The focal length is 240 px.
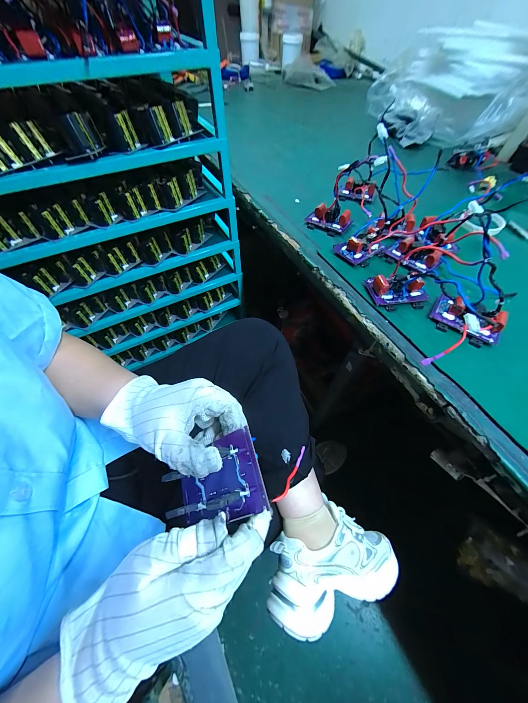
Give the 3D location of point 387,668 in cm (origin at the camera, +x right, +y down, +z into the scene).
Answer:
(34.0, 87.1, 65.9)

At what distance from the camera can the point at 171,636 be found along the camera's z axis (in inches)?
5.97

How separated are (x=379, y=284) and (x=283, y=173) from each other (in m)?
0.621

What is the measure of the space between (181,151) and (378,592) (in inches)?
35.04

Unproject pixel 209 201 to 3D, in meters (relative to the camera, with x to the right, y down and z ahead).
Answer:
(-0.141, -0.384, 0.614)

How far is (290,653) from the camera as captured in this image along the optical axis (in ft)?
2.234

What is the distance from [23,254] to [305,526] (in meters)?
0.777

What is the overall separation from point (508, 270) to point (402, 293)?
0.340 m

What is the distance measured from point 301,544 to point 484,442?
0.301 m

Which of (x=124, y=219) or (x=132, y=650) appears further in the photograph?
(x=124, y=219)

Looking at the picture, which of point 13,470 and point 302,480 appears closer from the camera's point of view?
point 13,470

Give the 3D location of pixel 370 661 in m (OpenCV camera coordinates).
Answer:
(0.298, 0.865, 0.669)

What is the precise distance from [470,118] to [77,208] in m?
1.208

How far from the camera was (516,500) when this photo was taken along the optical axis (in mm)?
329

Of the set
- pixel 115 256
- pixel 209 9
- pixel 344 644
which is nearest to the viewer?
pixel 209 9

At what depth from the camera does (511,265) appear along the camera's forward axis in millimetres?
527

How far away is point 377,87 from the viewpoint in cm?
105.1

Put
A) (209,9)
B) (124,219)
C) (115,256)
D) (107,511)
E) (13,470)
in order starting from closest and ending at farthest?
(13,470), (107,511), (209,9), (124,219), (115,256)

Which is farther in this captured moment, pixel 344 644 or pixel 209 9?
pixel 344 644

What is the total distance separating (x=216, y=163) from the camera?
77.2 centimetres

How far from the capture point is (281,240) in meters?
0.563

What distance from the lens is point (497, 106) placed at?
0.720 metres

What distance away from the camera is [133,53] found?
0.393 m
